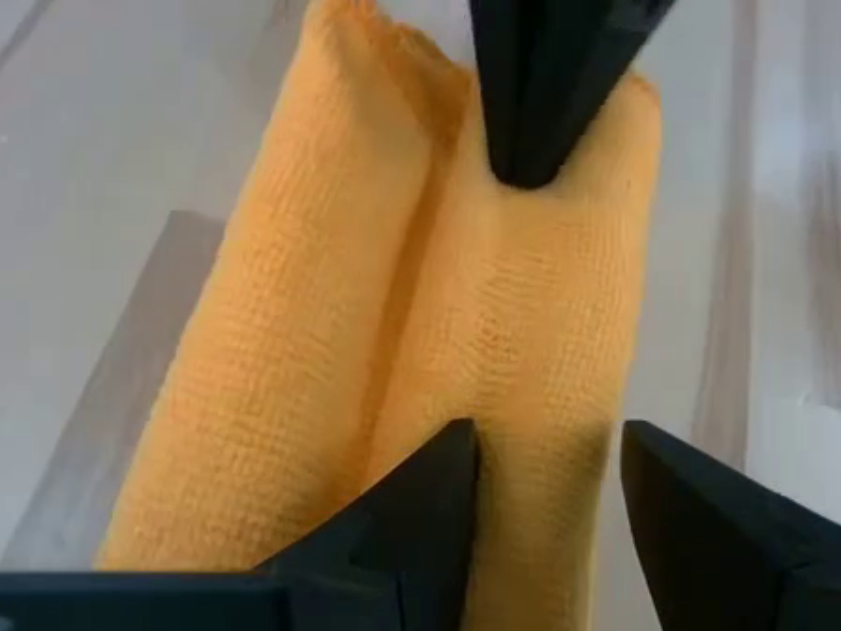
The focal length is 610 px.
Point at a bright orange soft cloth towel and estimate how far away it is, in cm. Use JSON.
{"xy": [419, 297], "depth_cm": 12.4}
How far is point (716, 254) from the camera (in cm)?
14.7
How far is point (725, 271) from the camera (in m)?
0.147
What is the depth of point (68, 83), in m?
0.119
